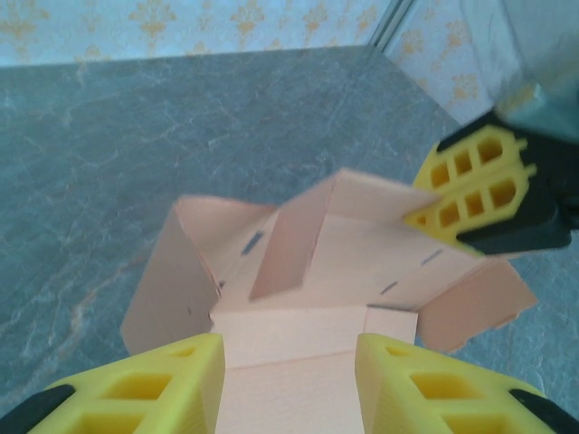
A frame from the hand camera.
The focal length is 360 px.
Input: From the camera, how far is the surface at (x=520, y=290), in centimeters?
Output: around 24.0 cm
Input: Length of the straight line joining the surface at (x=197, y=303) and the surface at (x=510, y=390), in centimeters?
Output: around 9.3 cm
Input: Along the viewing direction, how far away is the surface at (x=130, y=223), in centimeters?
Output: around 29.9 cm
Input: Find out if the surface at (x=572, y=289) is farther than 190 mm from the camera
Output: yes
